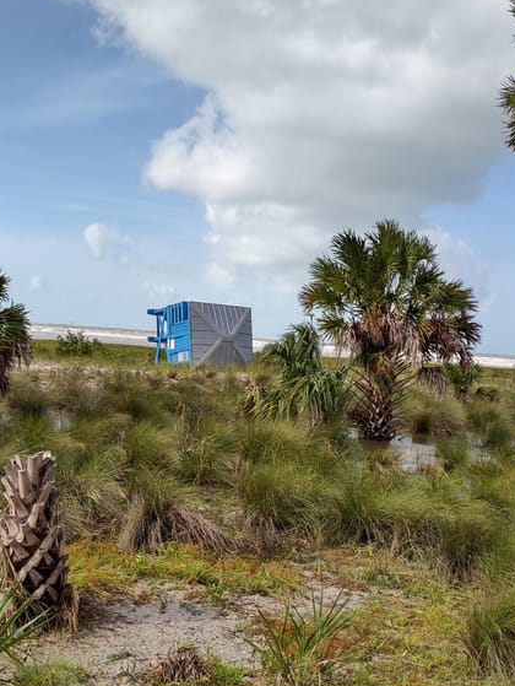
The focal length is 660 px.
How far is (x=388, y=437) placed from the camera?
14548 mm

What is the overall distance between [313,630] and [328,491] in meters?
3.19

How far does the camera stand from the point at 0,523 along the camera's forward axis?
4.38 meters

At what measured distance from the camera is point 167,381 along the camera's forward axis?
19906mm

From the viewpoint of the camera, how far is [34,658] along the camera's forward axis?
3714 millimetres

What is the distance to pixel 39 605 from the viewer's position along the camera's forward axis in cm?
440

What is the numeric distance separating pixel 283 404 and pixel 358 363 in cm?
259

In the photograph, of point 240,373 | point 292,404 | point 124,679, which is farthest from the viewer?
point 240,373

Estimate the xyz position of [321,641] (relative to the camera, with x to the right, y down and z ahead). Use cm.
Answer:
(41, 191, 414)

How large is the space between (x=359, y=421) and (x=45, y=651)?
1103 cm

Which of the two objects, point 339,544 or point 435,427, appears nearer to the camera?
point 339,544

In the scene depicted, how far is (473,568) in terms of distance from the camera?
19.4 ft

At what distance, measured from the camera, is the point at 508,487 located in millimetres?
8832

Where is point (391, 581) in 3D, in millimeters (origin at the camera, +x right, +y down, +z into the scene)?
(1207, 2146, 5834)

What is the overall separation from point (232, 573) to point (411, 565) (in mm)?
1776

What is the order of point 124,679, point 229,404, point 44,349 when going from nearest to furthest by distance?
point 124,679
point 229,404
point 44,349

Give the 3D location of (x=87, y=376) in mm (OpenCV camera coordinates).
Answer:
(-5134, 1029, 19815)

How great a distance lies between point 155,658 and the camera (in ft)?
13.6

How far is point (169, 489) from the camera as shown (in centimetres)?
717

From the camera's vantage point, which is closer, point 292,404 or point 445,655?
point 445,655

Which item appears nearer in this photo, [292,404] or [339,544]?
[339,544]

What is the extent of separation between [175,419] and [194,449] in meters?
2.93

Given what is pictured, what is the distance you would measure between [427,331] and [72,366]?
12358 millimetres
